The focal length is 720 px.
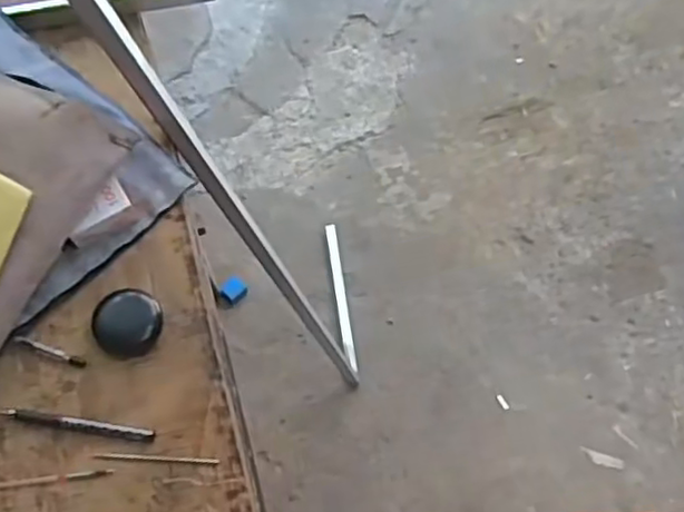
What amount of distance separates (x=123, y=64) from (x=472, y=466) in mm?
1127

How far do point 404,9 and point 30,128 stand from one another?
5.197 feet

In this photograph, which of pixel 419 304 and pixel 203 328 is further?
pixel 419 304

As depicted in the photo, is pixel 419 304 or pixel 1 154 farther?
pixel 419 304

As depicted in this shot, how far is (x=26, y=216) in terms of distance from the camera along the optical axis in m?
0.619

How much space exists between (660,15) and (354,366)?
1.314 metres

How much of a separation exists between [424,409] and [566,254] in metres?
0.504

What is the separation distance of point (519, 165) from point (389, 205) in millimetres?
349

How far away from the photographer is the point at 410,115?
1.902m

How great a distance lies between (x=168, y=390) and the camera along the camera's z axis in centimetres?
62.8

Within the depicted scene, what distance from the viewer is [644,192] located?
173.9 cm

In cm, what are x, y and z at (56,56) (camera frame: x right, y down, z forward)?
(-30.1, -20.9, 77.9)

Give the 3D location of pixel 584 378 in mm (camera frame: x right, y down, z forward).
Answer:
(524, 270, 1551)

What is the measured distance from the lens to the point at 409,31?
6.648ft

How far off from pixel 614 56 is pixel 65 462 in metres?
1.799

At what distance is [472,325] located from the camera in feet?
5.267

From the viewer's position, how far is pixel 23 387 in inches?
24.86

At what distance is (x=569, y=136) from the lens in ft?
6.063

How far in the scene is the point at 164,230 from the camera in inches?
27.59

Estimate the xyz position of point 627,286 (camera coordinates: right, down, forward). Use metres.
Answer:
(0.650, 0.074, 1.644)
